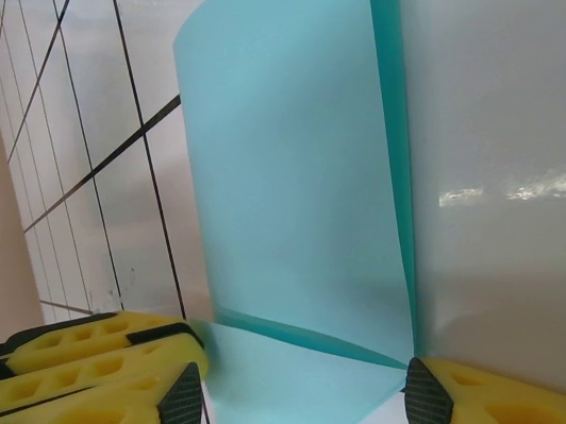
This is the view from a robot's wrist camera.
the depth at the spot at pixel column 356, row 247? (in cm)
10.1 cm
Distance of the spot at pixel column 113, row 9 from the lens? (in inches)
8.1 in
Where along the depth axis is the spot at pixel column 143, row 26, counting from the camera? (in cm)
18.3 cm
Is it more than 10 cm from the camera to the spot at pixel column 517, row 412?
no
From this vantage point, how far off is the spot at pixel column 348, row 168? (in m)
0.100 m
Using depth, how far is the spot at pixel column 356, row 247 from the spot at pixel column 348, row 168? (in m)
0.019 m
